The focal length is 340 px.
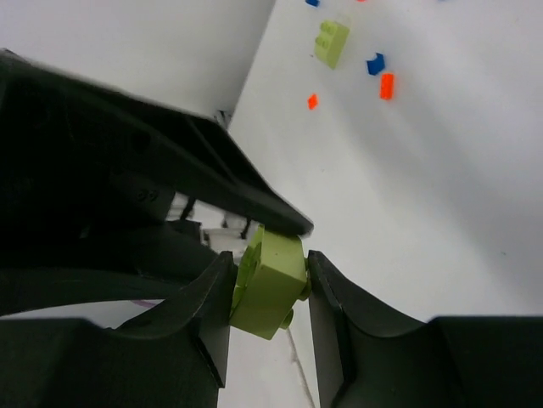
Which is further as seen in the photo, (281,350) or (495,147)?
(281,350)

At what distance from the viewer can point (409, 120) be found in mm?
316

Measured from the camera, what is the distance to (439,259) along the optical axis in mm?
289

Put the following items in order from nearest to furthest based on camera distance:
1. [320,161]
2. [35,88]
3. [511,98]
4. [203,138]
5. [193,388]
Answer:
[193,388] < [35,88] < [203,138] < [511,98] < [320,161]

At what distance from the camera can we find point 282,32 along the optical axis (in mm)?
524

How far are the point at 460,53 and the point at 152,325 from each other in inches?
12.15

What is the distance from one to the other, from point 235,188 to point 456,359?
11.3 centimetres

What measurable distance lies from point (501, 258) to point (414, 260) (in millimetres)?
78

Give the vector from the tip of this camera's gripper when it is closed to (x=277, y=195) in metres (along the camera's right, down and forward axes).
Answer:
(0.002, -0.027, 0.012)

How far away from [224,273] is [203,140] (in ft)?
0.227

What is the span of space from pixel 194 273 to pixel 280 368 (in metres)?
0.428

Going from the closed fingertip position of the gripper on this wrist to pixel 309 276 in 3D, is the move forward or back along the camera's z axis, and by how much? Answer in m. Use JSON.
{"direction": "back", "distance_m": 0.019}

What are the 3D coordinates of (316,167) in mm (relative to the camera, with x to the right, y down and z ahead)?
(51, -55, 445)

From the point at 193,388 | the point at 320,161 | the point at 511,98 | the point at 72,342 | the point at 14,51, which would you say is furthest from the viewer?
the point at 14,51

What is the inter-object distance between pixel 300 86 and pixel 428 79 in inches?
8.49

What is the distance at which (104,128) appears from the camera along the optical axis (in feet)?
0.361

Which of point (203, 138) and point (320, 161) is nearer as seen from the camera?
point (203, 138)

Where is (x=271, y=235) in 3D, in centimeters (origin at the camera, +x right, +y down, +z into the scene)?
(-0.2, 1.2, 14.3)

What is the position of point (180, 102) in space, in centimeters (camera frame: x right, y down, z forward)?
(-21.8, -23.7, 74.6)

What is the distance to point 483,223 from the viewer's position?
256mm

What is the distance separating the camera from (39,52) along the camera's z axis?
1.894ft

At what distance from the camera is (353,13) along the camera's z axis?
0.382 m

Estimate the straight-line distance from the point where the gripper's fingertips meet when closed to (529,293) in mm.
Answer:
198

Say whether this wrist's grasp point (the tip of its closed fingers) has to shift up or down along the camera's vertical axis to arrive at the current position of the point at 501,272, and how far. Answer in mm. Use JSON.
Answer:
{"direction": "down", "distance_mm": 26}

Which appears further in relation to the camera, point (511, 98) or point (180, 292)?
point (511, 98)

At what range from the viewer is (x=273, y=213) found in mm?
142

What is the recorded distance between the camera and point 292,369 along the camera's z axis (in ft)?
1.599
